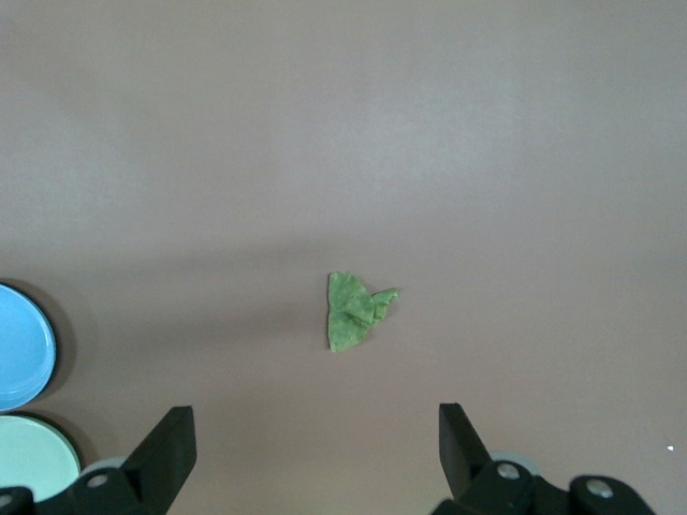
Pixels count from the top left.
In this picture, how far from the camera is the spot at [651, 262]?
[A] 6281 millimetres [B] 1313 millimetres [C] 2872 millimetres [D] 600 millimetres
Answer:
D
How far away does the spot at [292, 146] sit from the point where this was shot?
[A] 574 millimetres [B] 1229 millimetres
Answer:
A
Compute the norm of the vector from the spot at [572, 444] to the spot at [651, 262].
[A] 306 millimetres [B] 187 millimetres
Answer:
A
